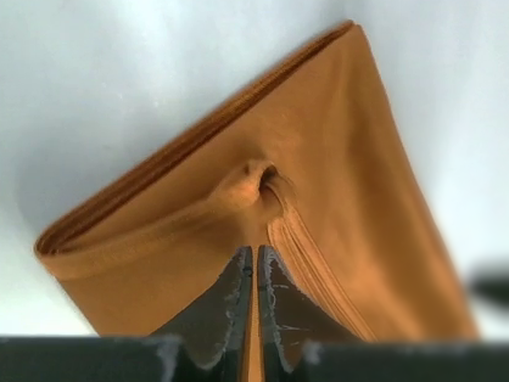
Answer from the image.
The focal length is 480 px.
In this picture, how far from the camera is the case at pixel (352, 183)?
~8.7 in.

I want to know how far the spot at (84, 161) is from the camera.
~6.2 in.

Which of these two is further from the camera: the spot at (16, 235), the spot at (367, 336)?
The spot at (367, 336).

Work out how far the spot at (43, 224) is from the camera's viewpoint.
~6.1 in.

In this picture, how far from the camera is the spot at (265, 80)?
~7.2 in.

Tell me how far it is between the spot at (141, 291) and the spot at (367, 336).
~5.2 in.

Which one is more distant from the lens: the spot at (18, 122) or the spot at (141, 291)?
The spot at (141, 291).

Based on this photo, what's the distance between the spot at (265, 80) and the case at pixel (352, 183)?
~2.7 in.

